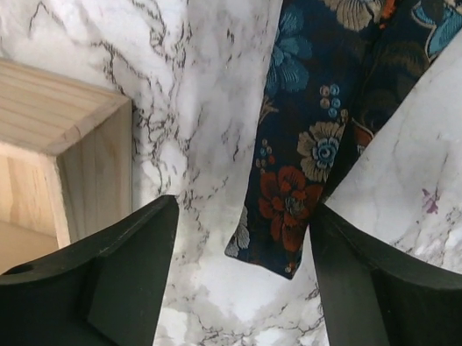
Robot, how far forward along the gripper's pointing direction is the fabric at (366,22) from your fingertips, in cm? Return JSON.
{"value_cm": 1.4}
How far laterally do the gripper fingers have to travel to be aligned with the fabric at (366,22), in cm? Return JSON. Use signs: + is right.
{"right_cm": 4.0}
